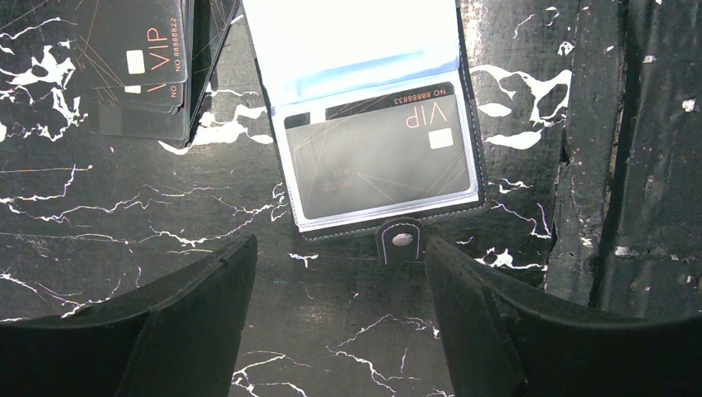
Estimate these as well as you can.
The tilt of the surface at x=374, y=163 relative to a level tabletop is 0°.
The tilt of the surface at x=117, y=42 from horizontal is 1°.
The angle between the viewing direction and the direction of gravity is 10°.
